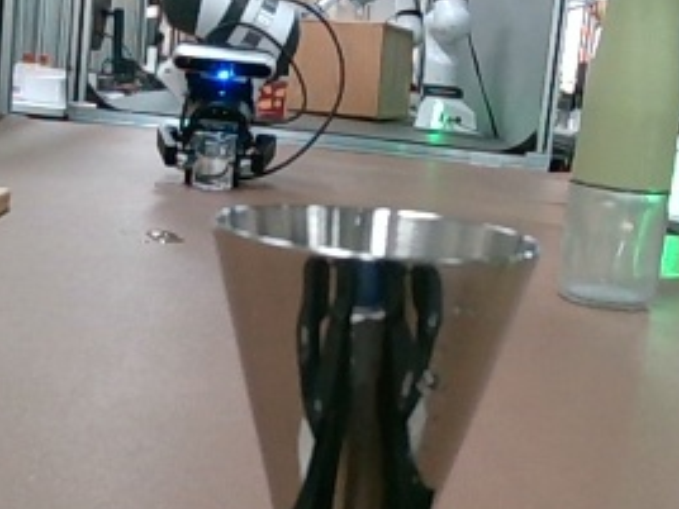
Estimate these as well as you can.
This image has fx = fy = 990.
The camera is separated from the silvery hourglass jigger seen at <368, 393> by 124 mm.
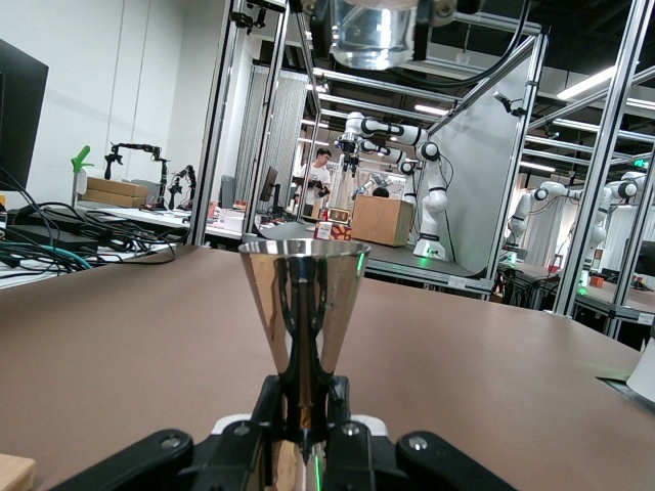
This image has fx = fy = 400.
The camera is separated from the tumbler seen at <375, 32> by 288 mm.
